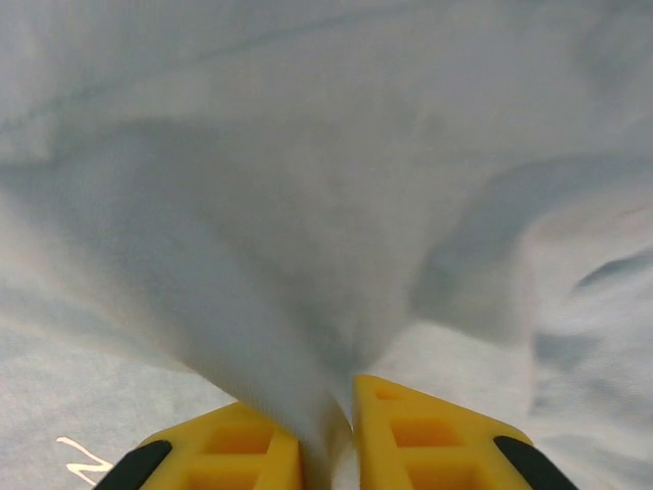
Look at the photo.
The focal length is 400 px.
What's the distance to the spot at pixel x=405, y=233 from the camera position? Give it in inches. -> 4.4 inches
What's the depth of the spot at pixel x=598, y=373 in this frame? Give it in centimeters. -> 13.7 centimeters
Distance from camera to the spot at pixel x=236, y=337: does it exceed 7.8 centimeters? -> Yes
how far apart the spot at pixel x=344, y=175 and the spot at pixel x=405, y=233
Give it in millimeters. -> 24 millimeters
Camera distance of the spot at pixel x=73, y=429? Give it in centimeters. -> 12.7 centimeters
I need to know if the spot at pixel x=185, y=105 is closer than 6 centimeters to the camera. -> No
